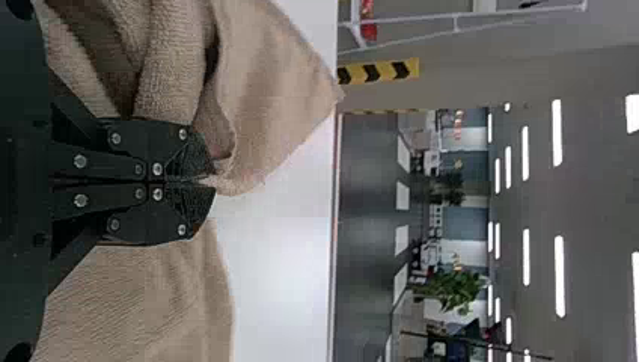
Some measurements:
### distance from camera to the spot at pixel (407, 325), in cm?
631.5 cm

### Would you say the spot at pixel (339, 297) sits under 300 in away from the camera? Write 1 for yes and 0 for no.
1

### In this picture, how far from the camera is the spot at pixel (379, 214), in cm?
487.5 cm

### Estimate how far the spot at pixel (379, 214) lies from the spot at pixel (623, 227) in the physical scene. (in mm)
2745 mm

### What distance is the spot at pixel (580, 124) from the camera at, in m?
4.511 m

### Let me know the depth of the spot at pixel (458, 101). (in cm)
247.3 cm

